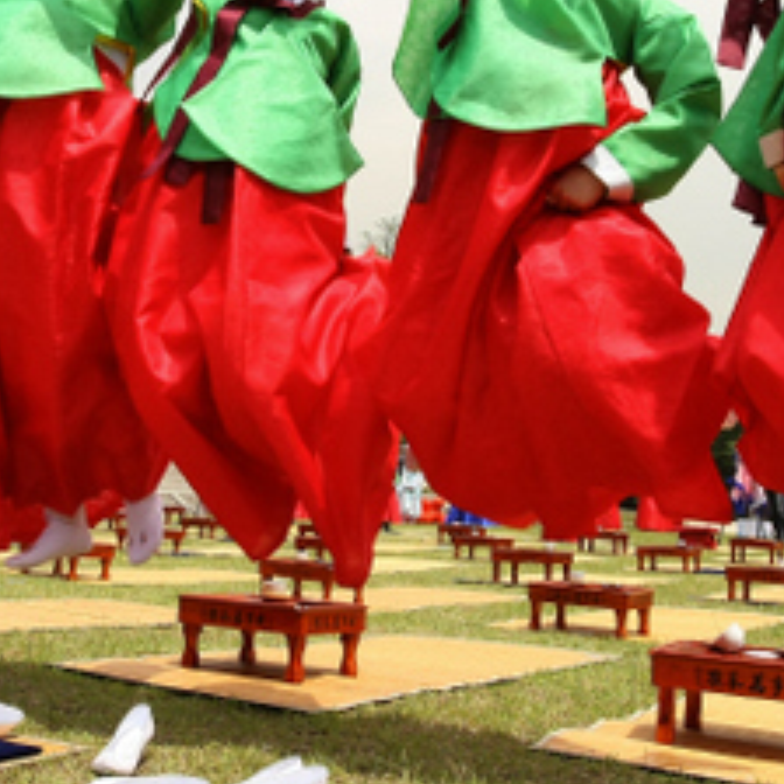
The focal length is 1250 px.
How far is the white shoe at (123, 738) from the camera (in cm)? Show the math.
Edge pixels: (149, 705), (99, 776)
Physical span across the line of sight ~ 23.6 cm
Span in pixels = sqrt((149 - 99)**2 + (776 - 705)**2) = 87 px
Depth = focal length * physical span / span in pixels = 1250 * 23.6 / 87 = 339.1 cm
